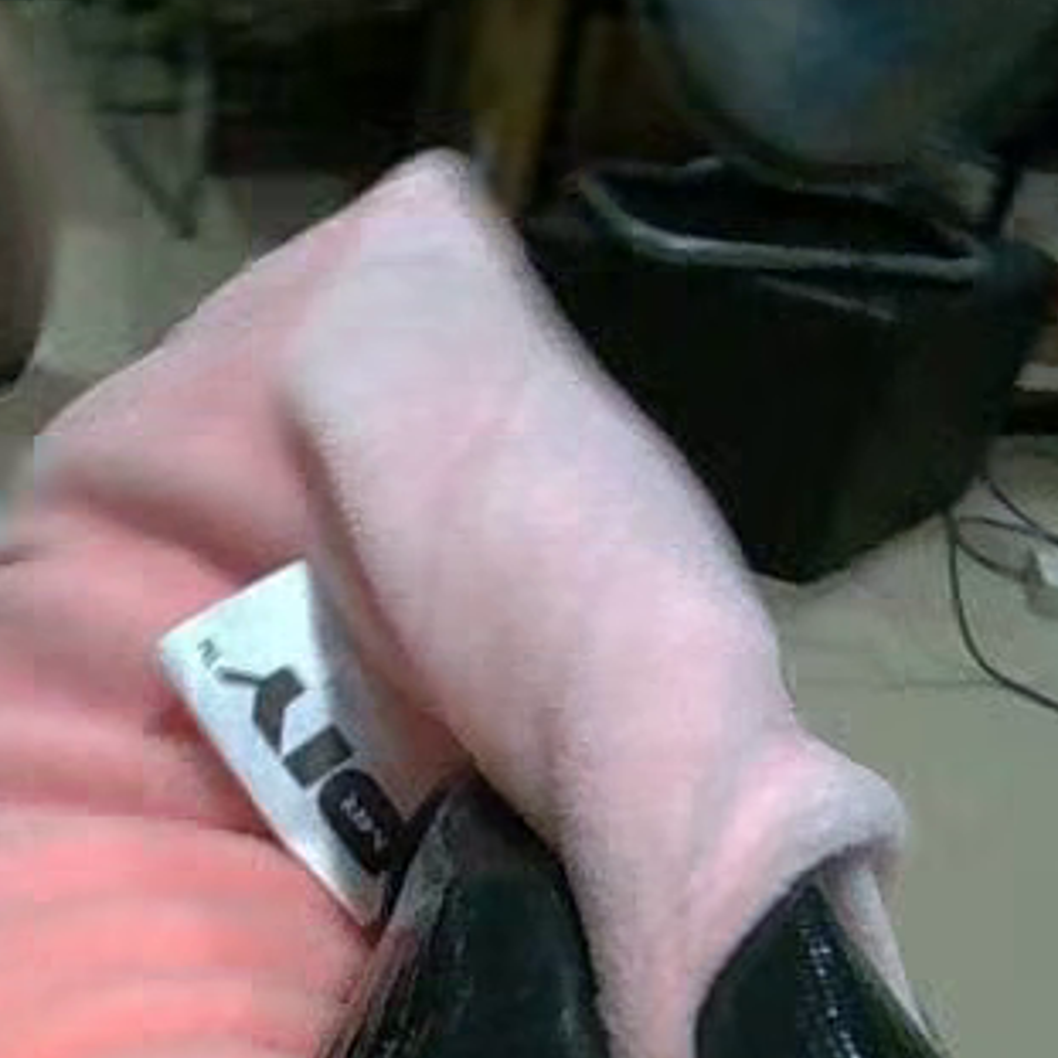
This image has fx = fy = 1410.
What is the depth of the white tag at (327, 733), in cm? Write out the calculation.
Real span: about 1.4 cm
Edge pixels: (250, 792), (389, 688)
Span in pixels = sqrt((389 - 250)^2 + (792 - 688)^2) = 174 px
Distance from the camera = focal length * real span / span in pixels = 1410 * 1.4 / 174 = 11.3 cm
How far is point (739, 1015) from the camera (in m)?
0.064
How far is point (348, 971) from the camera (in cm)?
10.0
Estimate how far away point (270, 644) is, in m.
0.115
